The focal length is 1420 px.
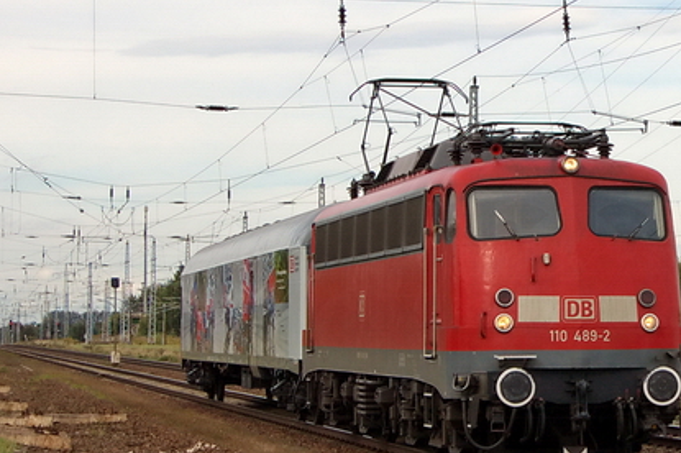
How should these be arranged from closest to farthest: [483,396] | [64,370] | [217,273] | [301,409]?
[483,396]
[301,409]
[217,273]
[64,370]

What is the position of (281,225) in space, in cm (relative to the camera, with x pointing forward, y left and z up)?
(2843, 114, 1)

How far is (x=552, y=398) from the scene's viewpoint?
52.7 feet

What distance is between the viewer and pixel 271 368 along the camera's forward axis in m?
27.9

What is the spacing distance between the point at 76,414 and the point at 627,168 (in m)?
17.7

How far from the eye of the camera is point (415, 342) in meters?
17.8

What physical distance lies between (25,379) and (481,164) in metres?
35.7

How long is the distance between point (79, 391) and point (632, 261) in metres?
27.1

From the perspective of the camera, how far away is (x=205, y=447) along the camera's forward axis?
73.7 feet

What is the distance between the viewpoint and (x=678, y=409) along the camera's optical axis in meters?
16.2

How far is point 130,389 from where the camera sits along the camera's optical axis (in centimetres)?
4297

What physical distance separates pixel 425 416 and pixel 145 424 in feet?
34.7

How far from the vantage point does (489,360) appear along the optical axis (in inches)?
631

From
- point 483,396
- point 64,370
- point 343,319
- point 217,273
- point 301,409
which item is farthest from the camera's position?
point 64,370

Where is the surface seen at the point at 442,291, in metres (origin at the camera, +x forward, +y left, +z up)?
(16.81, -1.20, -0.77)

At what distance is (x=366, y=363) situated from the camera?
20.4m

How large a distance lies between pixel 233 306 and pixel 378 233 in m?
13.0

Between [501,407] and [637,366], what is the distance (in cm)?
166

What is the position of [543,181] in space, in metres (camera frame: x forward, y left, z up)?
(16.67, -2.40, 0.53)

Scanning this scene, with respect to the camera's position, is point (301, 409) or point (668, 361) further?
point (301, 409)

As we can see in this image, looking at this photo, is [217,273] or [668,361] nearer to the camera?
[668,361]

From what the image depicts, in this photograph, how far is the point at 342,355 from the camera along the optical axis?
71.8ft

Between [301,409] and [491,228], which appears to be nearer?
[491,228]
